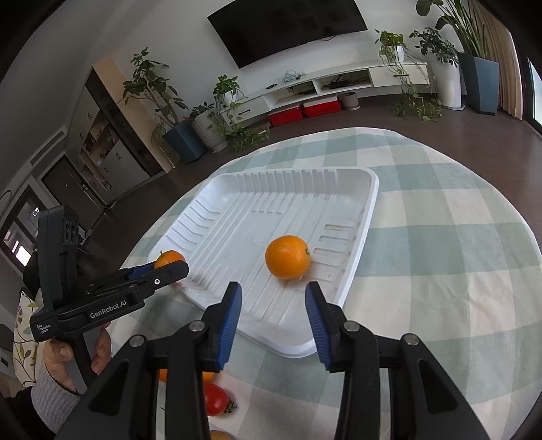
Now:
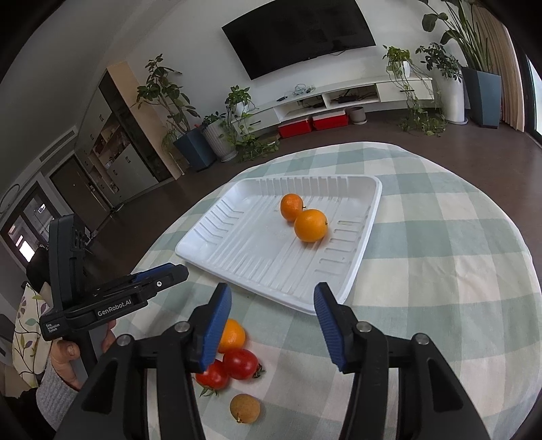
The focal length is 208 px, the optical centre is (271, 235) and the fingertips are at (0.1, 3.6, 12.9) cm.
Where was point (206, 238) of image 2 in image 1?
[179, 244]
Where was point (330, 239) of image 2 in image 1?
[314, 250]
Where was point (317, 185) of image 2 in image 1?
[300, 181]
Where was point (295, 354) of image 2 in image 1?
[269, 394]
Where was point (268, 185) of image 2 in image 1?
[246, 181]
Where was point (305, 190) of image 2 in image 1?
[286, 185]
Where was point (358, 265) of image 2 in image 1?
[349, 285]
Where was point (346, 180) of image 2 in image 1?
[334, 174]
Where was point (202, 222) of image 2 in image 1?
[174, 227]
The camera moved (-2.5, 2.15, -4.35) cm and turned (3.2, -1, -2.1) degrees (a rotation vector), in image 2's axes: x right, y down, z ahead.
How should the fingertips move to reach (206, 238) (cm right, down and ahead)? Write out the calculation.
Same point in image 1: (179, 244)
Lens distortion: too large to triangulate
Estimated depth ≈ 35.0 cm
Right of the camera ≈ -11.4 cm
Down from the camera ≈ 0.5 cm
Offset = (right, down, depth) − fingertips = (-11.4, 0.5, 35.0) − (0.1, 3.6, 12.9) = (-11.5, -3.1, 22.1) cm
Is that point where the fingertips would close? no
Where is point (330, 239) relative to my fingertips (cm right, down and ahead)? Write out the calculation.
Same point in image 1: (314, 250)
Lens distortion: small
Without the rotation = (314, 250) rotated by (-3.2, 1, 2.1) degrees = (317, 263)
Shift in y = 263 − 239 = 24 px
Pixels from centre = 263 − 235 = 28 px
Depth = (focal length × move down − pixels from centre × move ahead) ÷ shift = (208 × 2.15 − 28 × (-4.35)) ÷ 24 = (447.2 − (-121.8)) ÷ 24 = 569 ÷ 24 = 23.7 cm
Right of the camera ≈ 6.9 cm
Down from the camera ≈ 0.5 cm
Offset = (right, down, depth) − fingertips = (6.9, 0.5, 23.7) − (0.1, 3.6, 12.9) = (6.8, -3.1, 10.8) cm
Is that point where the fingertips would close? no
